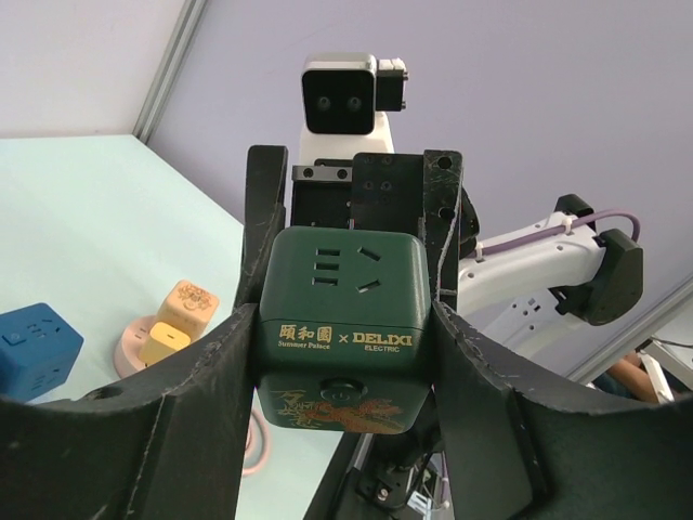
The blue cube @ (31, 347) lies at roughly 36.2 centimeters from the camera.
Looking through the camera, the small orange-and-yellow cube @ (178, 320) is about 49.8 centimeters away.
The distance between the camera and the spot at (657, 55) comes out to 65.7 centimeters.
